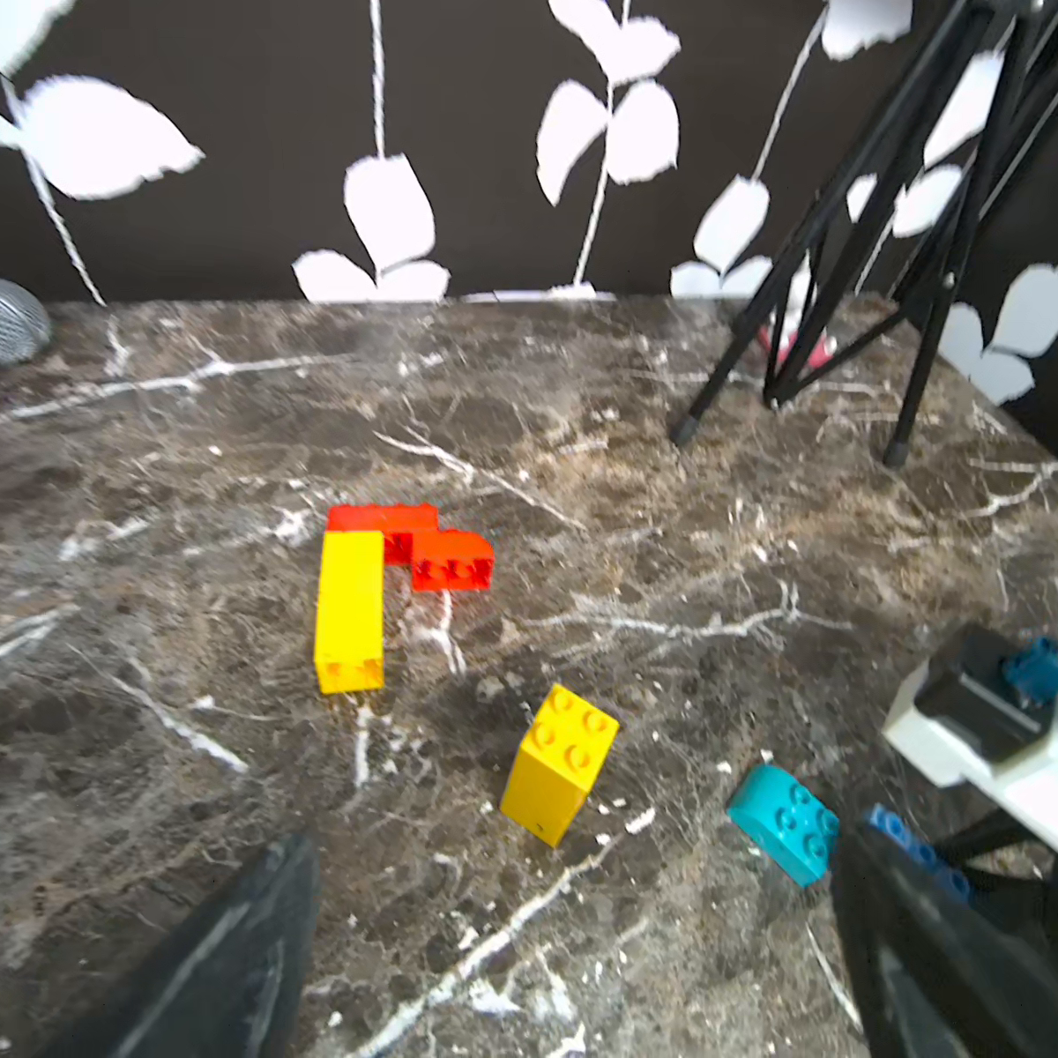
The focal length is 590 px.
If a caption for this image read 'the blue brick at 778,813 is on the left, the yellow brick at 566,743 is on the right', would the caption contain an error?
1) no
2) yes
Answer: 2)
If this image had been mistakenly mirrored left-to-right, on which side of the yellow brick at 566,743 would the blue brick at 778,813 appear, left or right?
1) left
2) right
Answer: 1)
